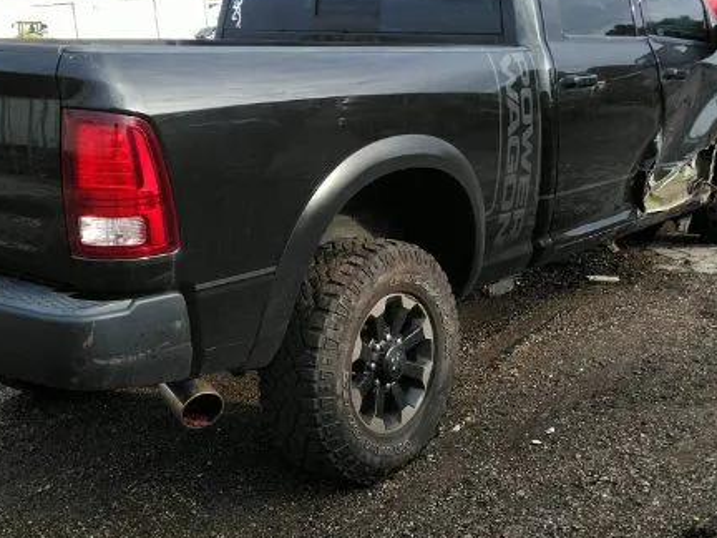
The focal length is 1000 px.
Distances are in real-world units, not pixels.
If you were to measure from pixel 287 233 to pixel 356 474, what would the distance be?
884 millimetres

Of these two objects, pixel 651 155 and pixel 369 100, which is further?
pixel 651 155

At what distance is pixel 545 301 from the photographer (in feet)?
17.6

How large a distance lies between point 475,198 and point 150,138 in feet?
4.68

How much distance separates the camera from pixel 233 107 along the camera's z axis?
2.71 m

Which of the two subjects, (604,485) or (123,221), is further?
(604,485)

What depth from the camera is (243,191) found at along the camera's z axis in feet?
9.03

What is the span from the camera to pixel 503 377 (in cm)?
434

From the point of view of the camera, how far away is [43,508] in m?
3.43

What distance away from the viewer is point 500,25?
392 cm

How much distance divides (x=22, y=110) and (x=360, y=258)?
1.13 metres

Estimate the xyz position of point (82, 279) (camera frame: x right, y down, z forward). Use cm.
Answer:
(-71, 3, 261)

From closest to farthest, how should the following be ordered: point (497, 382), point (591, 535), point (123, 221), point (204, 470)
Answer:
point (123, 221) < point (591, 535) < point (204, 470) < point (497, 382)

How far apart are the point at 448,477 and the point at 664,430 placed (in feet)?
2.87

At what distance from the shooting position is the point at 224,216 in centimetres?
272

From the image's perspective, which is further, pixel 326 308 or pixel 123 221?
pixel 326 308

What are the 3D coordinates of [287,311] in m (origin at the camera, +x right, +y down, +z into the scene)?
(-0.21, 0.12, 2.99)

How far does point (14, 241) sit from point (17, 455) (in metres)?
1.42

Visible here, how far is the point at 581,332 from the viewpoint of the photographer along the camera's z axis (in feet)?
15.9

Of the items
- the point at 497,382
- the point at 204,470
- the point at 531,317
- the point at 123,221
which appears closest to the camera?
the point at 123,221

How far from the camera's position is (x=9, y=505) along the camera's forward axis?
11.4ft

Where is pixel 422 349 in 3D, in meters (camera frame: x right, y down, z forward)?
(0.23, 0.28, 3.54)

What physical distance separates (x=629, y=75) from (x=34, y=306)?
9.57 ft
